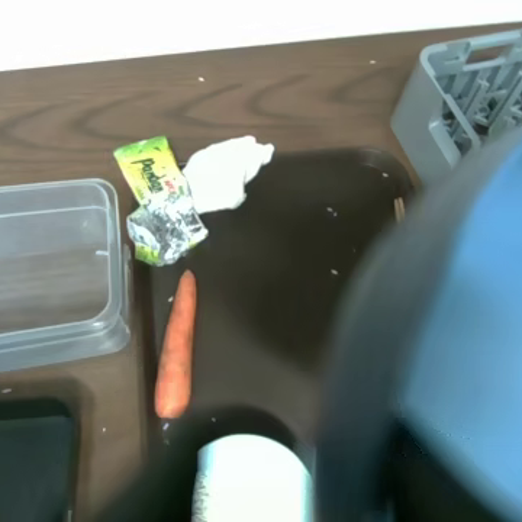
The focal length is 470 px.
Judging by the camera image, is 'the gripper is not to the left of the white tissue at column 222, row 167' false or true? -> true
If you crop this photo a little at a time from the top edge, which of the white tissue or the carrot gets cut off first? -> the white tissue
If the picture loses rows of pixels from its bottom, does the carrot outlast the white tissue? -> no
